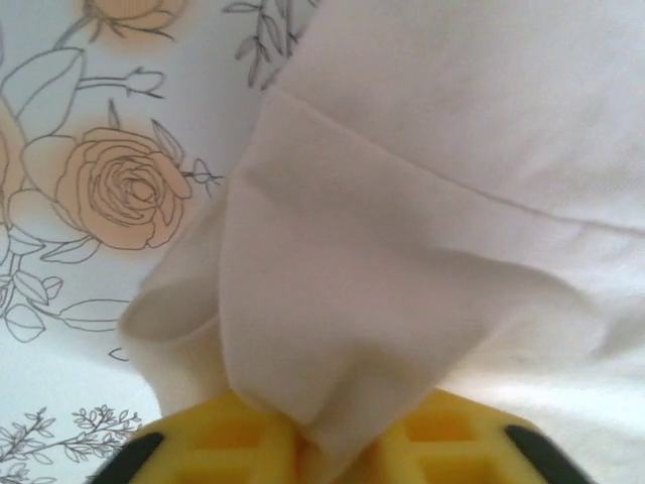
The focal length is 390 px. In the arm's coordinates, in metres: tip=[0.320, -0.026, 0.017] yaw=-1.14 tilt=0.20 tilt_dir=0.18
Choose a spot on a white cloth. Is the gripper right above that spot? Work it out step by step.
White cloth: pixel (433, 202)
Where the gripper would land: (333, 386)
Offset right in the picture: about 0.023 m
Offset up in the picture: about 0.042 m
Picture right, in the arm's axes = (cos(yaw), sin(yaw)) = (cos(-1.14), sin(-1.14)) = (0.418, -0.909)
Picture up, in the arm's axes = (-sin(yaw), cos(yaw)) = (0.909, 0.418)
Move = offset right * picture right + offset up * picture up = 0.023 * (0.418, -0.909) + 0.042 * (0.909, 0.418) = (0.048, -0.003) m
Target = tip + move = (0.320, -0.026) + (0.048, -0.003) = (0.368, -0.029) m
Length of the move = sqrt(0.048^2 + (-0.003)^2) = 0.048 m
Lined up (within 0.02 m)? 0.048 >= 0.02, so no
